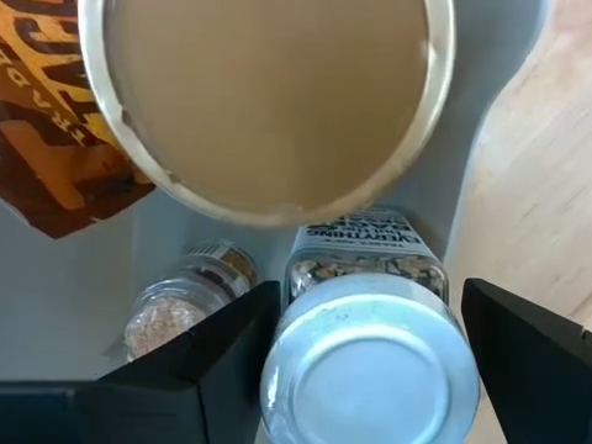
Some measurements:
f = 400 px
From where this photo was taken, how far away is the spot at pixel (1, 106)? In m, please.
Approx. 0.076 m.
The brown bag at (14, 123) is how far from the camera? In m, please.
Approx. 0.076 m.
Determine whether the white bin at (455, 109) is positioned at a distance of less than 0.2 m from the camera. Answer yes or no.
Yes.
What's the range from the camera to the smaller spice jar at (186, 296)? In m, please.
Approx. 0.145 m.
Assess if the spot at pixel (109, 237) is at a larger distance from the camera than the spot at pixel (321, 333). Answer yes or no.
Yes.
